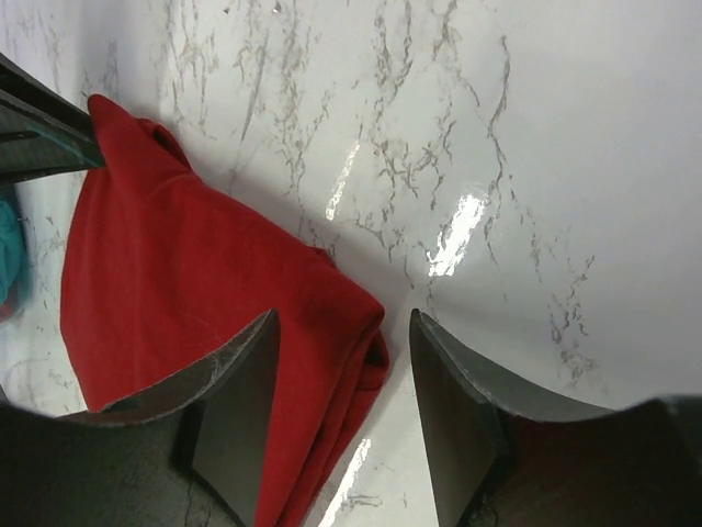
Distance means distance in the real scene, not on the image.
**How far does the point at 692,138 sit from the point at 202,295?**
Straight line: 18.7 cm.

**How far does the point at 145,381 sit from the point at 671,83?**
Straight line: 25.7 cm.

**How far does the point at 286,411 sit from the point at 128,144?**
Straight line: 16.7 cm.

**please estimate depth for the point at 128,144**
23.1 cm.

**Who's farther from the camera here, the point at 692,138 or the point at 145,381?**
Looks like the point at 145,381.

**Compared with the point at 72,254, is the point at 202,295 closer to the camera? Answer yes or no.**
yes

